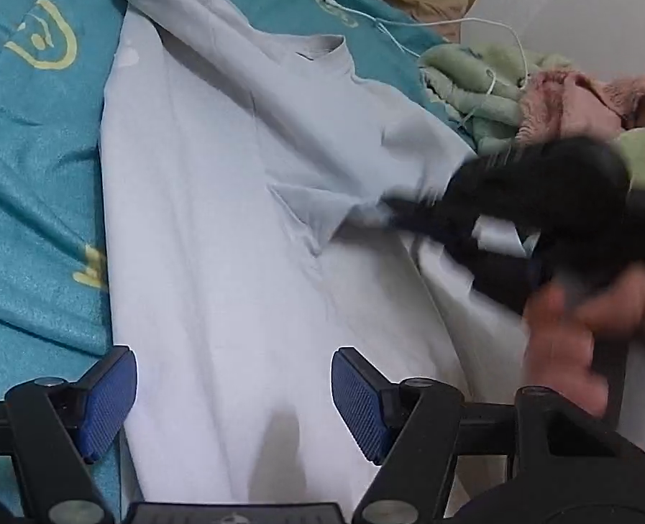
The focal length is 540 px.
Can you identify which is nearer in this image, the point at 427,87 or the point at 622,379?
the point at 622,379

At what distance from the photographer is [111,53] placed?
0.323 m

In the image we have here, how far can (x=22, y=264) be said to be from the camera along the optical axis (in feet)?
0.618

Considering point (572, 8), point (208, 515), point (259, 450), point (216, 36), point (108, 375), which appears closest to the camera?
point (208, 515)

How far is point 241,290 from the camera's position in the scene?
0.238 meters

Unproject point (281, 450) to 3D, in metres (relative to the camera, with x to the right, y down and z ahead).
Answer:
(-0.014, 0.073, 0.198)

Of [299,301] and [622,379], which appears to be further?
[299,301]

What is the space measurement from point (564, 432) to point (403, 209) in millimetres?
223

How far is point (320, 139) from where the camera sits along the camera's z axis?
31.4 cm

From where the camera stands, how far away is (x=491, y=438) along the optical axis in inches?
3.79

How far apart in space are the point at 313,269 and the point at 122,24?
8.81 inches

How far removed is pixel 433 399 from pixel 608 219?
0.145 metres

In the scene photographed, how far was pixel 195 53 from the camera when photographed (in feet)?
1.130

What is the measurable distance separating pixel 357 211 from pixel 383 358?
9.5cm

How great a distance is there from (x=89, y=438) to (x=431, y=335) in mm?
234

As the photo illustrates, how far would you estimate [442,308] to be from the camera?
317 millimetres

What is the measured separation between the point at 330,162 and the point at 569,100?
0.440 m

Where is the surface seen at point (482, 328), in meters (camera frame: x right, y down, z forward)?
(0.095, 0.040, 0.306)

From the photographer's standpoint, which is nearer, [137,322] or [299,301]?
[137,322]

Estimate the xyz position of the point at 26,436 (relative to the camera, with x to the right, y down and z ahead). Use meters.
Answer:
(-0.047, 0.029, 0.074)

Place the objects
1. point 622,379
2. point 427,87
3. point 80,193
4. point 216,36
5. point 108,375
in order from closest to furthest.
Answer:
point 108,375
point 622,379
point 80,193
point 216,36
point 427,87

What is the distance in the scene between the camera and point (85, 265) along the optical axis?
20.9 centimetres

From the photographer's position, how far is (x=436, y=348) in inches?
11.84
